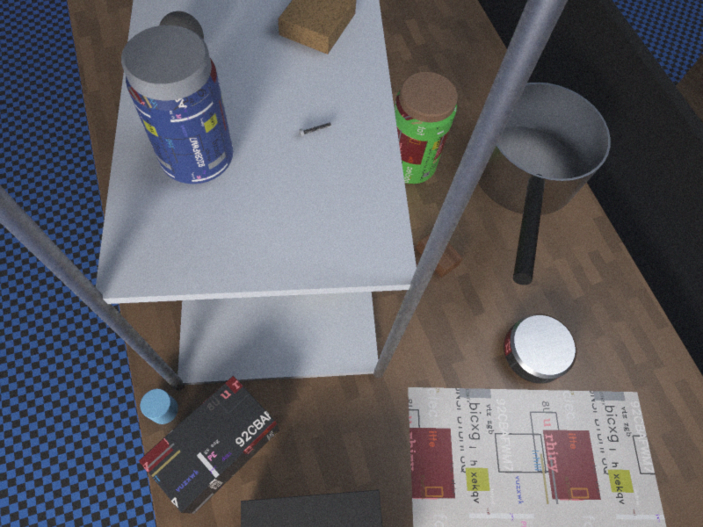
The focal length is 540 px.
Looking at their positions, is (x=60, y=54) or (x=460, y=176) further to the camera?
(x=60, y=54)

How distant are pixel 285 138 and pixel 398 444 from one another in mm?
388

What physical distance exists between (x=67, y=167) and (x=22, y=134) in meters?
0.207

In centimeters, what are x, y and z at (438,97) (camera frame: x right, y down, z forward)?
(11.1, -20.9, 68.8)

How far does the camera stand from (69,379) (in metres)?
1.456

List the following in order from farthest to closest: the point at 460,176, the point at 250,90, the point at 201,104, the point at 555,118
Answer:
1. the point at 555,118
2. the point at 250,90
3. the point at 201,104
4. the point at 460,176

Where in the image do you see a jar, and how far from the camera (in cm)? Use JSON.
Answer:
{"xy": [178, 102], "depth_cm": 36.6}

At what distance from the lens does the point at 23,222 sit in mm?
295

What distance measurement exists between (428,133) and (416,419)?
1.185 feet

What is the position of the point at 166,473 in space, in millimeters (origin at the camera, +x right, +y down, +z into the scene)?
(-189, 215, 556)

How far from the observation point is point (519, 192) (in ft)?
2.497

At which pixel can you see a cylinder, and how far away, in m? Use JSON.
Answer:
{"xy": [159, 406], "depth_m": 0.614}

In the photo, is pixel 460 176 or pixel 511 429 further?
pixel 511 429

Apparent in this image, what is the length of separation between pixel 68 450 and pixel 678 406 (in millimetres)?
1359

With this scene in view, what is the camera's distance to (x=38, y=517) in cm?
131.3

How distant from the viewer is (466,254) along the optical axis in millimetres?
769

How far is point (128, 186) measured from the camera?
0.448m

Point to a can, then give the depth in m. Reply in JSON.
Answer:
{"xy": [539, 349], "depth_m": 0.679}

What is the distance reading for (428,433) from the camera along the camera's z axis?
660mm

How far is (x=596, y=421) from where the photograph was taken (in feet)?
2.231
